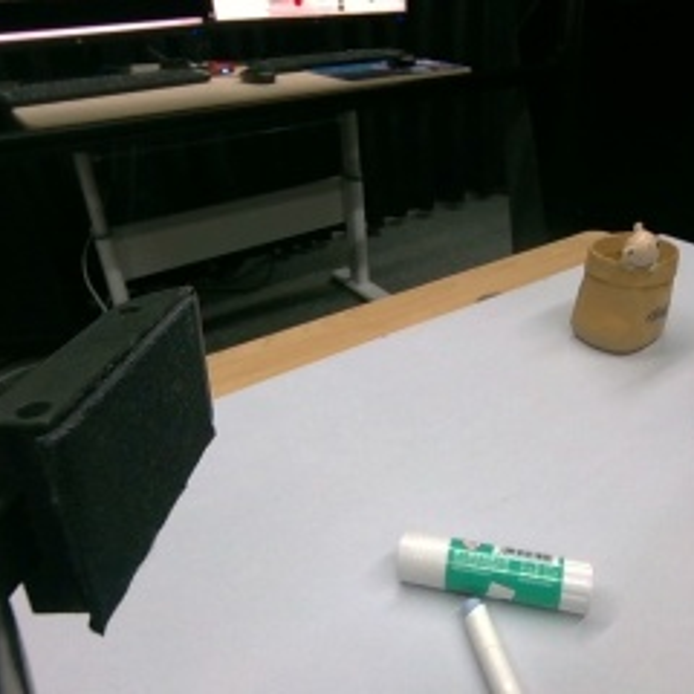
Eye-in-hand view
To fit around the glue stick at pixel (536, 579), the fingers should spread 2.5 cm.
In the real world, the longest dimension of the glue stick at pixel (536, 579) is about 9.4 cm.
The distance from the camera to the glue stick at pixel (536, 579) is 30.4 cm.
